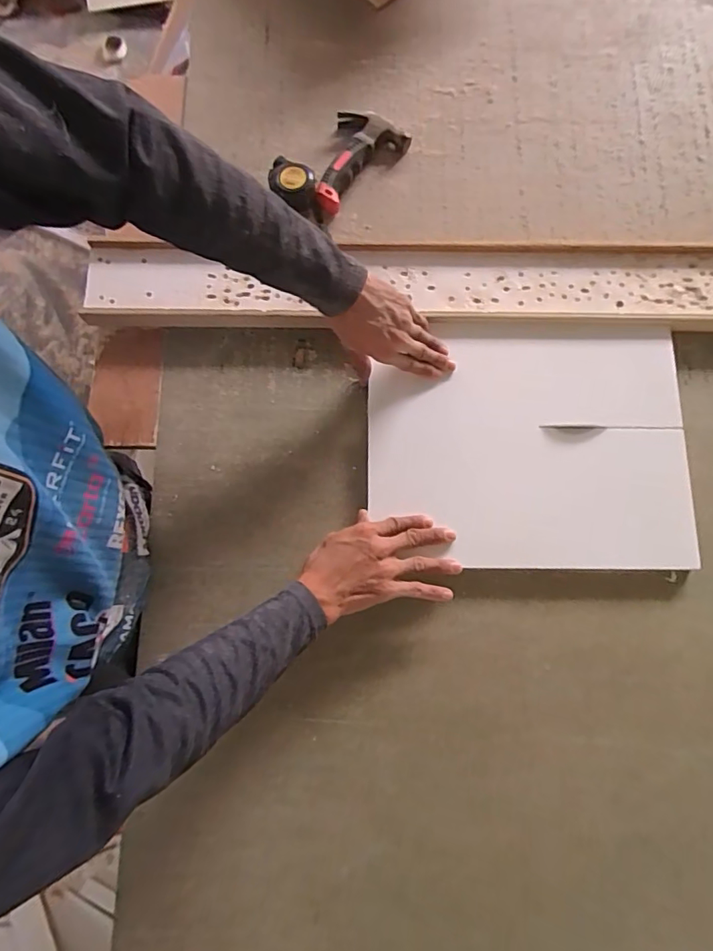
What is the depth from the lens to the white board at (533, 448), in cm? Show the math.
Edges: (367, 448), (686, 448)
Actual span parallel to the image plane ≈ 39.2 cm
Apparent span = 686 - 367 = 319 px
Focal length ≈ 500 px
Depth = focal length · actual span / apparent span = 500 · 39.2 / 319 = 61.4 cm
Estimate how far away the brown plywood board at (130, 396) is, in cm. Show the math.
Edges: (130, 328), (122, 449)
Actual span parallel to the image plane ≈ 15.9 cm
Apparent span = √((130 - 122)² + (449 - 328)²) = 121 px
Depth = focal length · actual span / apparent span = 500 · 15.9 / 121 = 65.7 cm
